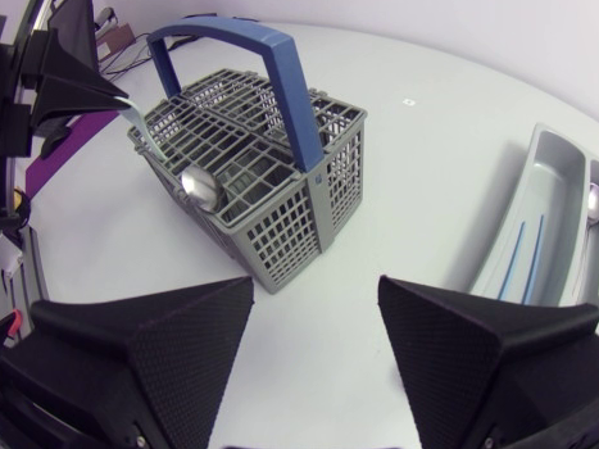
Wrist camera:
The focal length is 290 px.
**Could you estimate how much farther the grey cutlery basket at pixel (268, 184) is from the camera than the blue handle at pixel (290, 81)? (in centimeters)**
4.8 cm

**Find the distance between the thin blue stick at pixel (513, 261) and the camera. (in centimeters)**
23.9 cm

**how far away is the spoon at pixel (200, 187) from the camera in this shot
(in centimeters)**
17.3 cm

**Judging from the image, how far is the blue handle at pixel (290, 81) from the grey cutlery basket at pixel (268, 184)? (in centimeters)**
7.1 cm

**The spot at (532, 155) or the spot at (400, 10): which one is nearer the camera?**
the spot at (532, 155)

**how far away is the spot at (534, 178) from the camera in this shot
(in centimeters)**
28.9 cm

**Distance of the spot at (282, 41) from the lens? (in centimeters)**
12.9 cm

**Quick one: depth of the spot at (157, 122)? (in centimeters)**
27.7 cm

